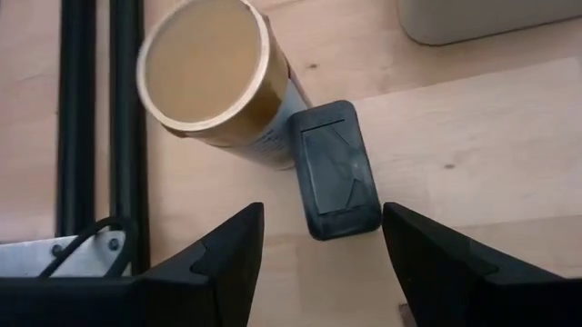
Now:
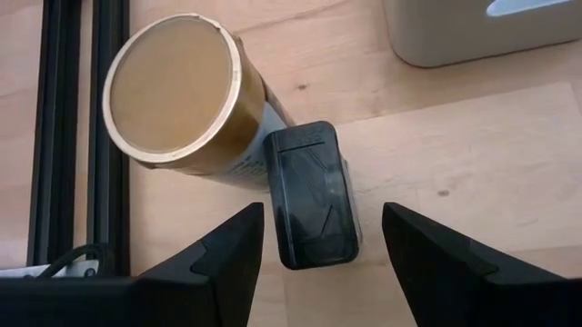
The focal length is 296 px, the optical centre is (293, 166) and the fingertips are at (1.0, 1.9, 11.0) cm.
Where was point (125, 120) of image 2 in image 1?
[158, 91]
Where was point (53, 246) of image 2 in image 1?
[78, 216]
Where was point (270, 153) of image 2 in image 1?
[294, 131]
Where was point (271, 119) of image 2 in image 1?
[292, 97]
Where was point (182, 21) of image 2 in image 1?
[212, 0]
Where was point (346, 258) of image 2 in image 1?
[370, 227]
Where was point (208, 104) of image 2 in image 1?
[237, 79]
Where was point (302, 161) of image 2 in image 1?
[325, 138]
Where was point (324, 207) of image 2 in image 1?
[348, 180]
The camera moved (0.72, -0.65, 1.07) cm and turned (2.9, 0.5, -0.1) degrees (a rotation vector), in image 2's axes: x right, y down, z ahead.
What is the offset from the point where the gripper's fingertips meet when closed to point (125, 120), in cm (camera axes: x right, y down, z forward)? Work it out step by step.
Same point in image 1: (158, 91)
Lens distortion: small
Without the rotation = (158, 91) rotated by (-2.9, -0.5, 0.1) degrees = (157, 106)
Parallax in x = 157 - 125 = 32 px
Pixels from centre = 157 - 293 = -136 px
Depth = (focal length · move right - pixels from centre · move ahead) / parallax = (296 · 0.72 - (-136) · 1.07) / 32 = (213.12 - (-145.52)) / 32 = 358.64 / 32 = 11.2 cm
Right of the camera = (x - centre x) · depth / focal length = (125 - 293) · 11.2 / 296 = -6.4 cm
Down from the camera = (y - centre y) · depth / focal length = (120 - 166) · 11.2 / 296 = -1.7 cm
From the fingertips = (right, down, depth) - fingertips = (-6.4, -1.7, 11.2) - (1.0, 1.9, 11.0) = (-7.4, -3.6, 0.2) cm
Would closing now pinch that exact spot? no
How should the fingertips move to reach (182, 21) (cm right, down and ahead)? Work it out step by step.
Same point in image 1: (212, 0)
Lens distortion: small
Without the rotation = (212, 0) rotated by (-2.9, -0.5, 0.1) degrees = (212, 19)
Parallax in x = 212 - 182 = 30 px
Pixels from centre = 212 - 293 = -81 px
Depth = (focal length · move right - pixels from centre · move ahead) / parallax = (296 · 0.72 - (-81) · 1.07) / 30 = (213.12 - (-86.67)) / 30 = 299.79 / 30 = 10.0 cm
Right of the camera = (x - centre x) · depth / focal length = (182 - 293) · 10.0 / 296 = -3.8 cm
Down from the camera = (y - centre y) · depth / focal length = (21 - 166) · 10.0 / 296 = -4.9 cm
From the fingertips = (right, down, depth) - fingertips = (-3.8, -4.9, 10.0) - (1.0, 1.9, 11.0) = (-4.8, -6.8, -1.0) cm
Would closing now pinch that exact spot? no
